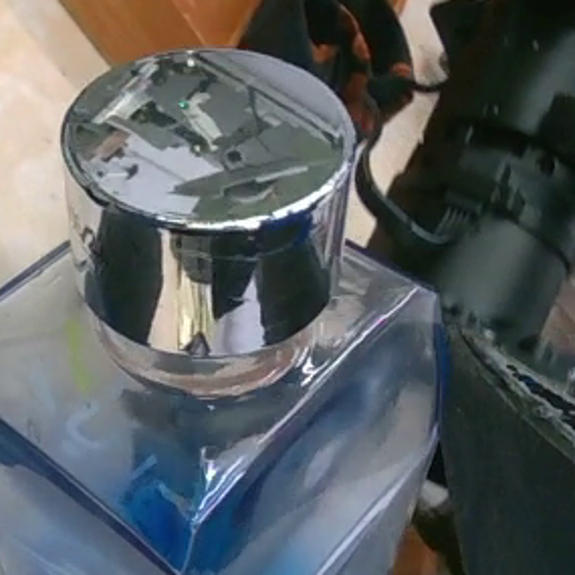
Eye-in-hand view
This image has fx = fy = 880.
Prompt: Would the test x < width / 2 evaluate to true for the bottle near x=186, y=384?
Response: Yes.

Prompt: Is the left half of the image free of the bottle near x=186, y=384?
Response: No.

